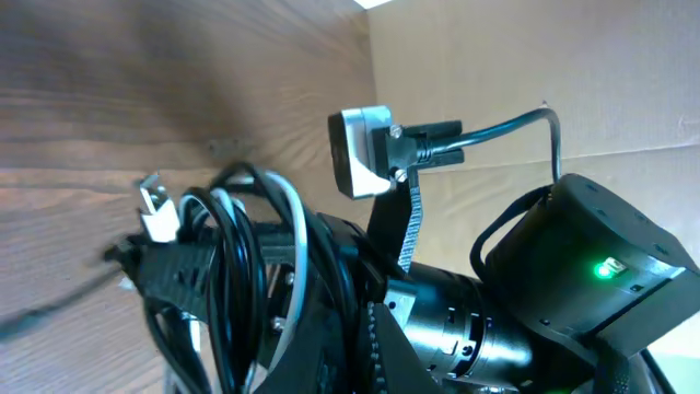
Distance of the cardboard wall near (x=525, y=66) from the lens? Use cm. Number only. 72
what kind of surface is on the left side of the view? a brown wood-grain surface
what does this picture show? it shows a close-up of black robot hardware and looping cables in front of a wood-grain surface and a plain tan panel.
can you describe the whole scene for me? black robotic equipment with bundles of black and grey cables fills the middle and lower right of the view. a small silver and black device sits on a bracket, and a rounded black housing on the right has a glowing green light. behind it all there's a brown wood-grain surface on the left and a plain tan panel on the upper right.
